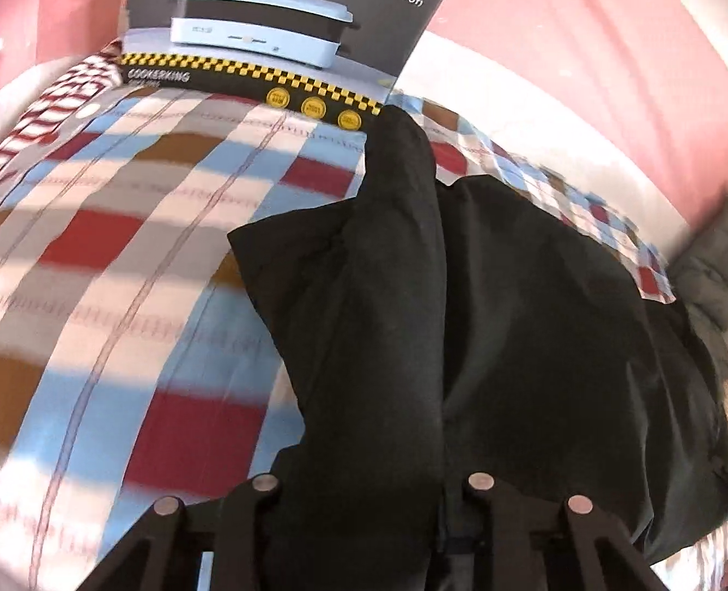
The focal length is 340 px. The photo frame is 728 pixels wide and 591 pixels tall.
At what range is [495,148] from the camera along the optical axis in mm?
565

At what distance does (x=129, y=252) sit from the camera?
0.211 metres

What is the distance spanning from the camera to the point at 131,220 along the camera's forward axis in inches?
8.92

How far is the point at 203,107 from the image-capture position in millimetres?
339

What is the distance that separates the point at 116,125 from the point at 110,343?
0.971 ft

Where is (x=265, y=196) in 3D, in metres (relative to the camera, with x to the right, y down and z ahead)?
(-0.093, -0.095, 0.302)

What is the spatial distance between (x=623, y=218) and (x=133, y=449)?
1013 mm

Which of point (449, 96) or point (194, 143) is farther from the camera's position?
point (449, 96)

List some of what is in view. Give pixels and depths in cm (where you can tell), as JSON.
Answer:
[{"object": "checked sheet", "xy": [103, 261], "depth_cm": 19.7}, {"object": "large black garment", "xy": [430, 310]}, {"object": "cooking-pot box", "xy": [278, 27]}, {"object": "grey padded garment", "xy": [719, 267]}, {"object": "red-and-white striped cloth", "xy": [49, 114]}]

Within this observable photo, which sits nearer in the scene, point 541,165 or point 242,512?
point 242,512

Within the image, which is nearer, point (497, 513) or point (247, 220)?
point (497, 513)

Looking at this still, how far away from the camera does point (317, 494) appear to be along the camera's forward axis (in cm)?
7.5

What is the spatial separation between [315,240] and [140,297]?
13.1cm

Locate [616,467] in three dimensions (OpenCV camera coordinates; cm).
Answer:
(16.0, 10.3, 14.6)

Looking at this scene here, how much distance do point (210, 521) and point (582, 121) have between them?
2.634 ft

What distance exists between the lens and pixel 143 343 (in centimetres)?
17.9

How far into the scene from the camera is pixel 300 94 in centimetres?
39.1

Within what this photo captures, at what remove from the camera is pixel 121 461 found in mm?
133
